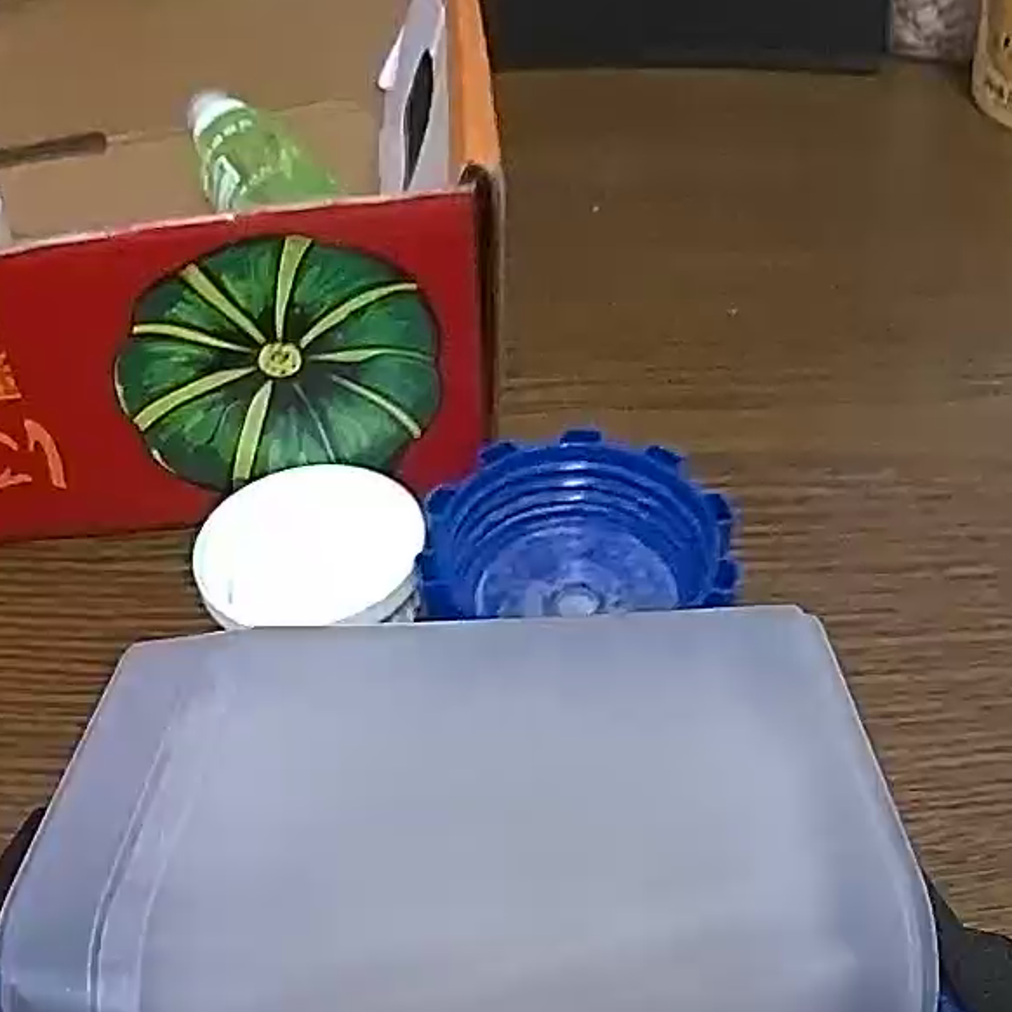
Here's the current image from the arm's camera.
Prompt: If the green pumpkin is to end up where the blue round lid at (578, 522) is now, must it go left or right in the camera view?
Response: right

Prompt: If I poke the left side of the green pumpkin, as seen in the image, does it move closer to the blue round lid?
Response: yes

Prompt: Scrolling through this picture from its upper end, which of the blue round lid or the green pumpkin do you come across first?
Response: the green pumpkin

